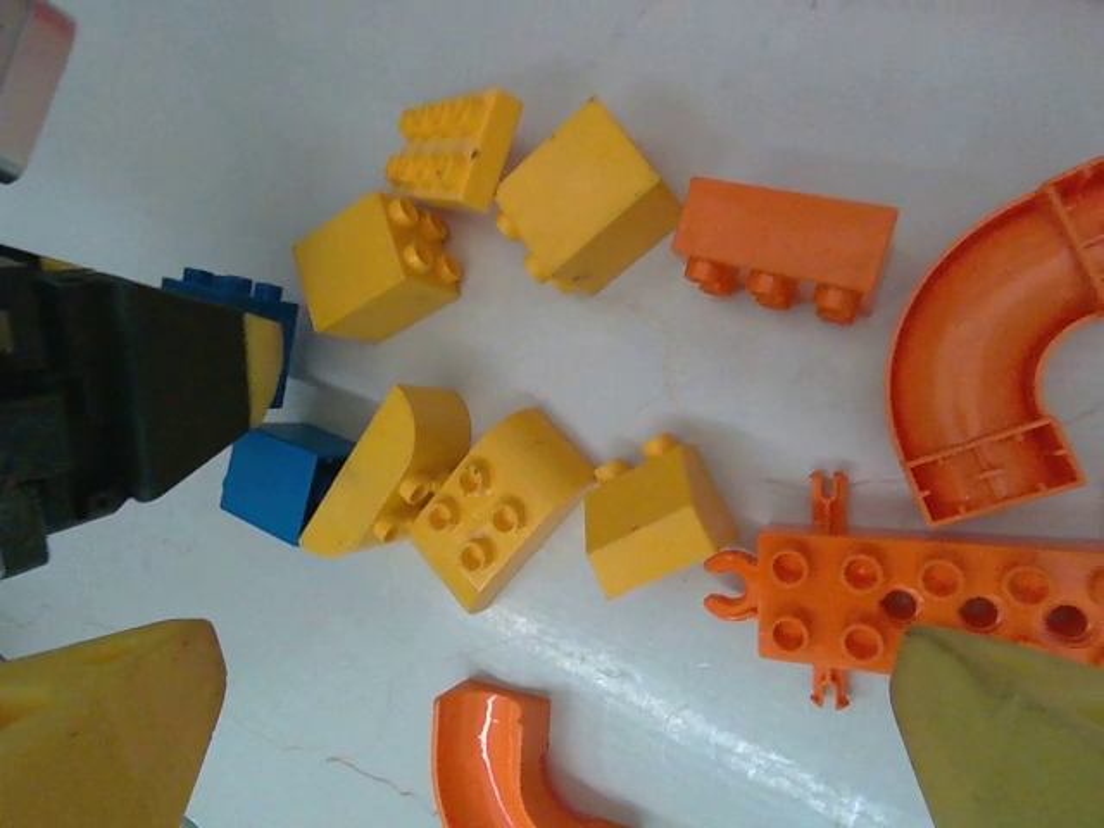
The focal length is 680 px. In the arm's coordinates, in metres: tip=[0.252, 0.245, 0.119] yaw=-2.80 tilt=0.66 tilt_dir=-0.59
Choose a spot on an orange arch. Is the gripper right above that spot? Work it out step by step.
Orange arch: at (501, 759)
Where the gripper would land: (689, 568)
Offset right in the image ≈ -0.062 m
Offset up in the image ≈ -0.066 m
Image right, in the arm's axes = (cos(yaw), sin(yaw)) = (cos(-2.80), sin(-2.80)) = (-0.942, -0.335)
Image up, in the arm's axes = (-sin(yaw), cos(yaw)) = (0.335, -0.942)
Move = offset right × image right + offset up × image up = -0.062 × (-0.942, -0.335) + (-0.066) × (0.335, -0.942) = (0.036, 0.083) m
Target = tip + move = (0.252, 0.245) + (0.036, 0.083) = (0.288, 0.328) m
Length of the move = √(0.036² + 0.083²) = 0.090 m
Lined up (within 0.02 m)? 0.090 ≥ 0.02, so no
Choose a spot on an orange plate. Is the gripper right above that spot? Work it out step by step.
Orange plate: at (897, 595)
Where the gripper would land: (689, 568)
Offset right in the image ≈ 0.046 m
Offset up in the image ≈ -0.006 m
Image right, in the arm's axes = (cos(yaw), sin(yaw)) = (cos(-2.80), sin(-2.80)) = (-0.942, -0.335)
Image up, in the arm's axes = (-sin(yaw), cos(yaw)) = (0.335, -0.942)
Move = offset right × image right + offset up × image up = 0.046 × (-0.942, -0.335) + (-0.006) × (0.335, -0.942) = (-0.045, -0.010) m
Target = tip + move = (0.252, 0.245) + (-0.045, -0.010) = (0.207, 0.235) m
Length of the move = √((-0.045)² + (-0.010)²) = 0.046 m
Lined up (within 0.02 m)? 0.046 ≥ 0.02, so no
